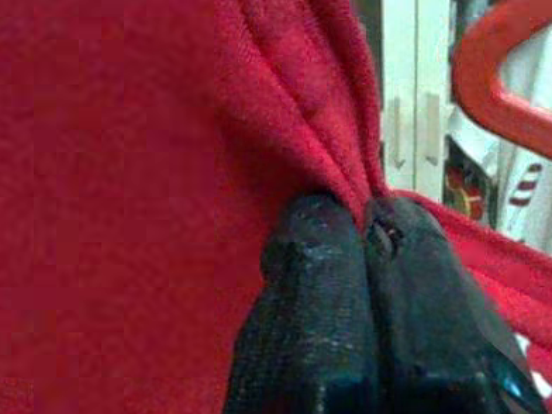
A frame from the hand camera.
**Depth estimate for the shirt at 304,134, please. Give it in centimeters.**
8.5

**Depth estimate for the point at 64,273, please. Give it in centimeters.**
11.1

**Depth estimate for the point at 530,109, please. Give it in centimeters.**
14.7

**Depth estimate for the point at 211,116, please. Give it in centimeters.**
8.8

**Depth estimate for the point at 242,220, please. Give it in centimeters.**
9.8

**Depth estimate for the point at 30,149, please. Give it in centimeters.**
9.7

